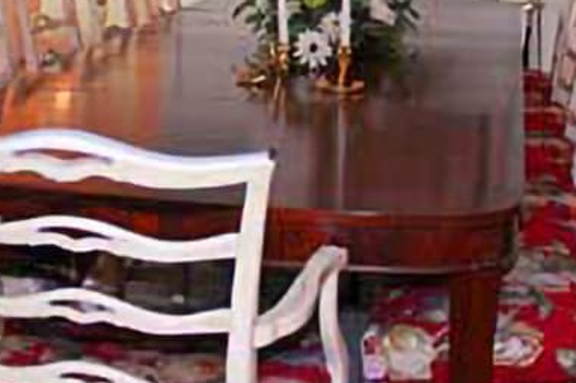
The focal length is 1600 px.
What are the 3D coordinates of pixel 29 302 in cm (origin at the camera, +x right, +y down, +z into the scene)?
(-33, 14, 205)

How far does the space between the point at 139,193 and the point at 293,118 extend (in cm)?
77

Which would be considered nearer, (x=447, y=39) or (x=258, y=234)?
(x=258, y=234)

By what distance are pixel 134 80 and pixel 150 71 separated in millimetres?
167

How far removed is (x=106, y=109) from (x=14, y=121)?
193 millimetres

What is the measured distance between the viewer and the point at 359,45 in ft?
11.8

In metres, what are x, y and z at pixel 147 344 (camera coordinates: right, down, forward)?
(-0.20, 0.22, 2.32)

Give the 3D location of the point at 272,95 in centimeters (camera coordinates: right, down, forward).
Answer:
(-3, -19, 320)

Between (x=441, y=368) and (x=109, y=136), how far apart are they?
2.15 feet

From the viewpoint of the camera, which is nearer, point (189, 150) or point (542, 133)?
point (189, 150)

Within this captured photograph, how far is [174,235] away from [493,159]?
2.09 feet

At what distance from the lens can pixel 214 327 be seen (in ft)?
6.50

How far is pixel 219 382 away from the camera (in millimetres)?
2185

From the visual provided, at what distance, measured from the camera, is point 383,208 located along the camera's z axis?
219 cm

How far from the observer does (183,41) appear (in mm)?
4103

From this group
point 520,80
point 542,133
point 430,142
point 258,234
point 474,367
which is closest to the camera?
point 258,234

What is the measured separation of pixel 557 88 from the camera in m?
4.97

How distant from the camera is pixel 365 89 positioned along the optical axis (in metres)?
3.30

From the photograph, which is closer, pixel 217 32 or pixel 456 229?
pixel 456 229

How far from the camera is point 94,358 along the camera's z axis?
2.24 metres

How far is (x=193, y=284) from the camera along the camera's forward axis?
2644 mm

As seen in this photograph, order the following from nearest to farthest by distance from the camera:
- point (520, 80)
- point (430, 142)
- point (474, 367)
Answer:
point (474, 367)
point (430, 142)
point (520, 80)

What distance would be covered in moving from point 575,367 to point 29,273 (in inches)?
36.8
